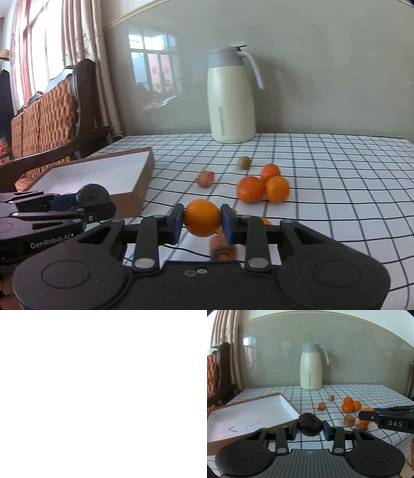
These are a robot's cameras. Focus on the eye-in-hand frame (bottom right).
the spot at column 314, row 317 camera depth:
19 inches
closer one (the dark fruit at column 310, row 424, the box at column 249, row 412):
The dark fruit
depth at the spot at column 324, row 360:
24 inches
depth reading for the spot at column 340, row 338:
22 inches
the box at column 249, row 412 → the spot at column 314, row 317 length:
27 inches
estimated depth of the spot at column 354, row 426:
10 inches
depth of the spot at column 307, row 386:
21 inches
